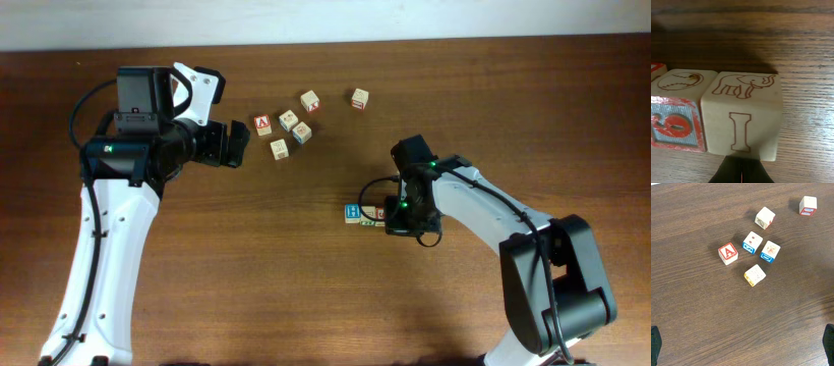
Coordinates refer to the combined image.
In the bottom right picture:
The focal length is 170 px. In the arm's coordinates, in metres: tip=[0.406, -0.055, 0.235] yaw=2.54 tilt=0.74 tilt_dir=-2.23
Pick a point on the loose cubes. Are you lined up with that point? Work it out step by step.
Loose cubes: at (754, 274)
Going straight down, the gripper lands at: (735, 326)
Offset right in the image ≈ 0.034 m
Offset up in the image ≈ 0.101 m
Image right, in the arm's axes = (cos(yaw), sin(yaw)) = (cos(2.54), sin(2.54)) = (-0.824, 0.566)
Image up, in the arm's axes = (-sin(yaw), cos(yaw)) = (-0.566, -0.824)
Move = offset right × image right + offset up × image up = 0.034 × (-0.824, 0.566) + 0.101 × (-0.566, -0.824) = (-0.085, -0.064) m
Target = tip + move = (0.406, -0.055) + (-0.085, -0.064) = (0.321, -0.119) m
Length of the move = √((-0.085)² + (-0.064)²) = 0.106 m
Lined up (within 0.02 m)? 0.106 ≥ 0.02, so no
